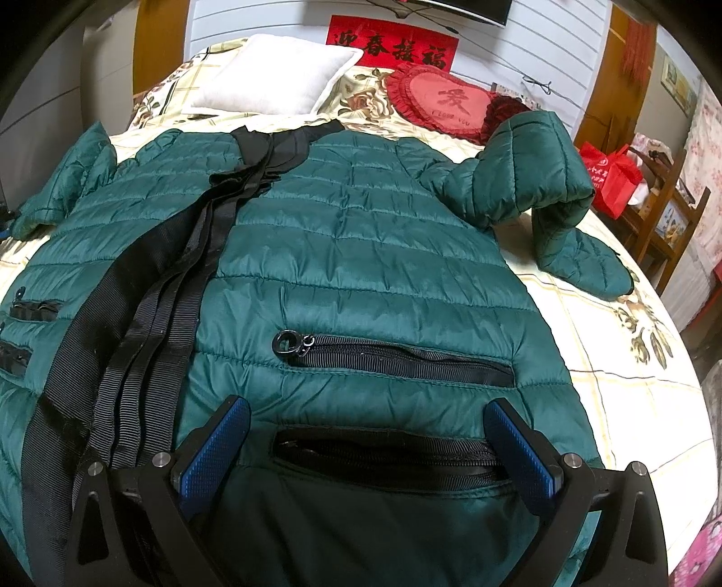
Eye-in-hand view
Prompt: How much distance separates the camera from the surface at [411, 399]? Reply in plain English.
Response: 4.3 in, roughly.

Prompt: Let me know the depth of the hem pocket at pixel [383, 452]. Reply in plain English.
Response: It's 3.6 in away.

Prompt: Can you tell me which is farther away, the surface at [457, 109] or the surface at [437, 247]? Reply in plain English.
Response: the surface at [457, 109]

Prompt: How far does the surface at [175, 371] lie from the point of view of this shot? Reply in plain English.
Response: 3.7 in from the camera.

